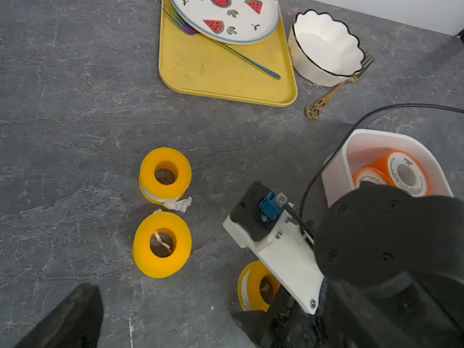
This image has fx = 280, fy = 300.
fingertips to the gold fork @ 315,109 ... 413mm
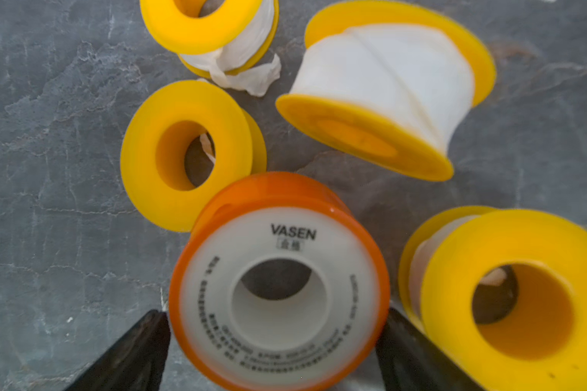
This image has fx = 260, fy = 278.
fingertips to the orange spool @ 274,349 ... 10mm
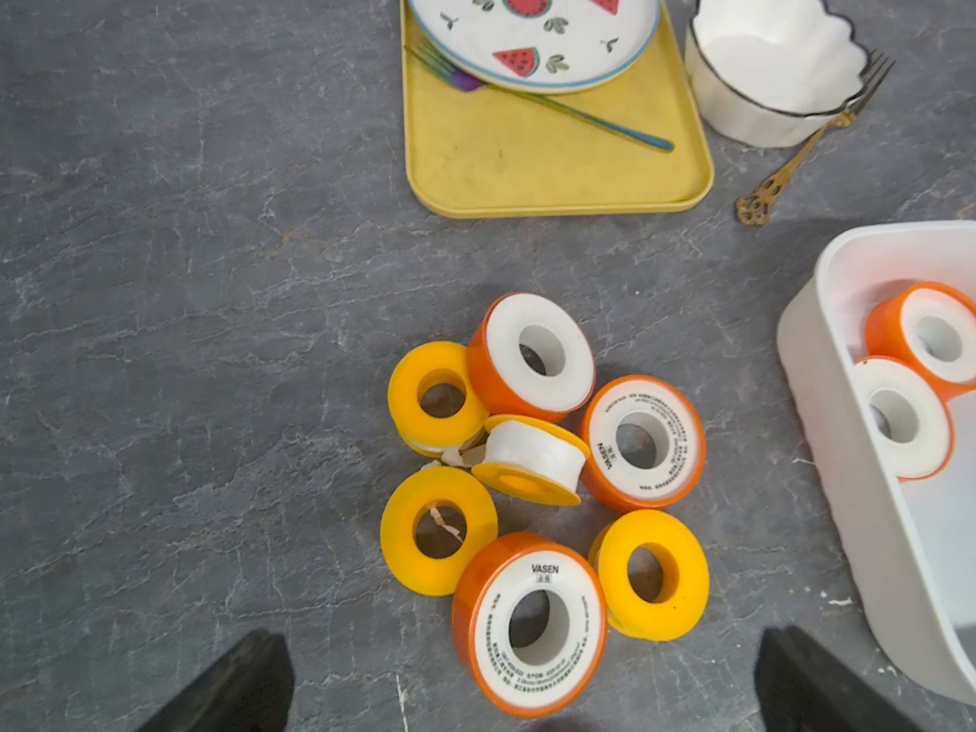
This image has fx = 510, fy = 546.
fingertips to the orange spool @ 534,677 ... 160mm
